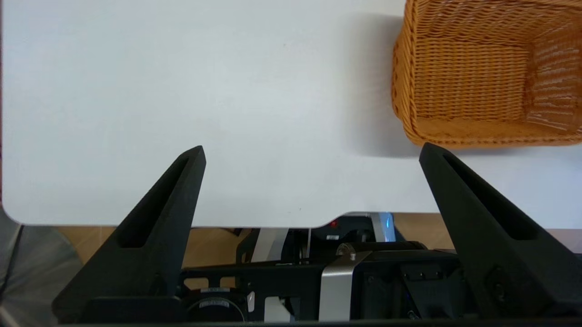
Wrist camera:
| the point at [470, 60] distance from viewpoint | 44.8 cm |
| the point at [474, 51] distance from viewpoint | 44.8 cm |
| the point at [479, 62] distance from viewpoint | 45.0 cm |
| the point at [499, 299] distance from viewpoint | 7.7 cm |
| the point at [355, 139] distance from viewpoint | 43.5 cm |
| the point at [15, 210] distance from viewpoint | 35.3 cm |
